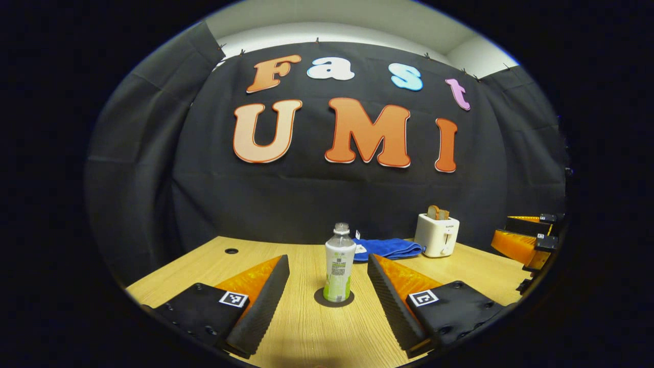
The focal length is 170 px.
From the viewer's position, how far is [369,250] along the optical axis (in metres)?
0.552

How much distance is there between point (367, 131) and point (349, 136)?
3.19 inches

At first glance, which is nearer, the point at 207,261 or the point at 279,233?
the point at 207,261

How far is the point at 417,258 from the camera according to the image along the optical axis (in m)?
0.496

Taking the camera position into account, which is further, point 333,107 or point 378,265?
point 333,107

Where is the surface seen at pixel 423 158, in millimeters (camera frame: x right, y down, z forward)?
(444, -151, 636)

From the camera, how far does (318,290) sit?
334 mm

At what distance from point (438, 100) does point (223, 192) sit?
3.929ft

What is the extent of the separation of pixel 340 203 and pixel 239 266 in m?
0.453

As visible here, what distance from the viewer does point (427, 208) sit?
2.151 ft

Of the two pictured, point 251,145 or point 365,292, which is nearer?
point 365,292

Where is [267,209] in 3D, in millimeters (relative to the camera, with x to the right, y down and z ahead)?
(-232, 96, 617)

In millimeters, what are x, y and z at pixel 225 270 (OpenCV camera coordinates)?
(-304, 281, 363)

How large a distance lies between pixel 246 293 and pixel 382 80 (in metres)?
0.902

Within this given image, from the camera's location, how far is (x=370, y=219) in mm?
655

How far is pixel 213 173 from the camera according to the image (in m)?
0.580

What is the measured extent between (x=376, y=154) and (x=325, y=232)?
16.50 inches

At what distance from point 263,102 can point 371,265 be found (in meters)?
0.740

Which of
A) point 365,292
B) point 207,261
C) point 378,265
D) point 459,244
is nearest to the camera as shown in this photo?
point 378,265

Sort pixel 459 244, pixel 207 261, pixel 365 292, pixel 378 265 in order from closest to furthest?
1. pixel 378 265
2. pixel 365 292
3. pixel 207 261
4. pixel 459 244

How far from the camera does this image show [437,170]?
2.083 ft

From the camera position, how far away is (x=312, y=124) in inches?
23.15

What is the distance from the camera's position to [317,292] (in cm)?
32.4
